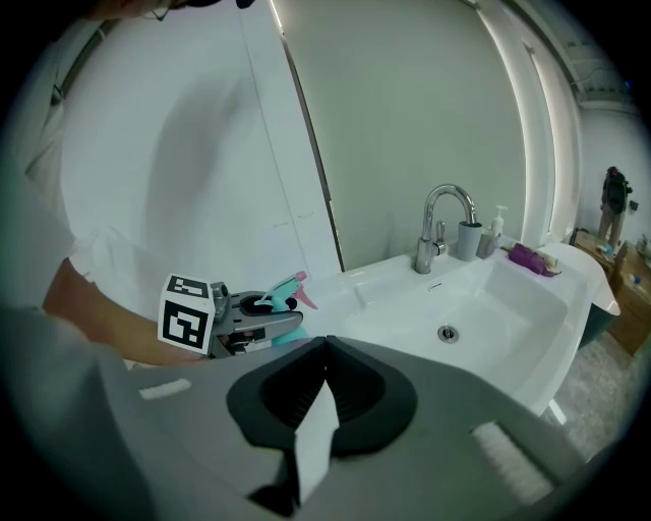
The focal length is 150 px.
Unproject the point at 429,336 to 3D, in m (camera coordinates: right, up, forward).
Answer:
(0.287, -0.212, 0.351)

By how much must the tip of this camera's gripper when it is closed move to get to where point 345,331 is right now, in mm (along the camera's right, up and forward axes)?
(58, -133, 268)

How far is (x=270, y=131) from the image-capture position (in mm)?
300

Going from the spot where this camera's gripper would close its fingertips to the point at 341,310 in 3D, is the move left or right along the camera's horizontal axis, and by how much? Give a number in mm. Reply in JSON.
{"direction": "right", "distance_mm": 49}

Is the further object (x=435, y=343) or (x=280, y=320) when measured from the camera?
(x=435, y=343)

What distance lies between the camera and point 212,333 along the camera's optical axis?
0.144 m

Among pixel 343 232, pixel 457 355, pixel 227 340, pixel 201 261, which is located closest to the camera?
pixel 227 340

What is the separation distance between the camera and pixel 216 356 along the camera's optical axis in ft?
0.484

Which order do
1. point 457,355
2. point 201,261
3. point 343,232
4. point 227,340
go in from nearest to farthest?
point 227,340
point 457,355
point 201,261
point 343,232

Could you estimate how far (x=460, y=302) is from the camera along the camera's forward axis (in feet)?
1.289

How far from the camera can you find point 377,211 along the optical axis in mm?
549

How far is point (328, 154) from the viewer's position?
0.457 metres

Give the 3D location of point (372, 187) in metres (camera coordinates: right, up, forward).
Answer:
(0.170, 0.259, 0.514)

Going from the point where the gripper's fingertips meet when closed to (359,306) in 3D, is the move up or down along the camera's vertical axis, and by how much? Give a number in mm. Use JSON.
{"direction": "down", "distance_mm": 77}

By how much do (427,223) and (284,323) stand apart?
420mm

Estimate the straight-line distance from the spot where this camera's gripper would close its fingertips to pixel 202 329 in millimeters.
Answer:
131

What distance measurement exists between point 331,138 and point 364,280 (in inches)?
18.81

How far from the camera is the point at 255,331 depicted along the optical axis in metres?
0.179

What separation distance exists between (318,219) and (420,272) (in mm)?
347

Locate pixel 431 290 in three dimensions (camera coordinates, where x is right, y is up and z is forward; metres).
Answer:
(0.316, -0.093, 0.401)

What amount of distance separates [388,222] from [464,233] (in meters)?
0.274

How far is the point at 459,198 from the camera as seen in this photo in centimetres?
25.2

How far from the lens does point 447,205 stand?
55.7 cm

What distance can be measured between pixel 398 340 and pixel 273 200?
0.491 meters

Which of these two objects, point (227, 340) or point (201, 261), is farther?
point (201, 261)

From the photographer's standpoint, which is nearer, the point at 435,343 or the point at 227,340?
the point at 227,340

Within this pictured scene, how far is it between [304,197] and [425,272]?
416mm
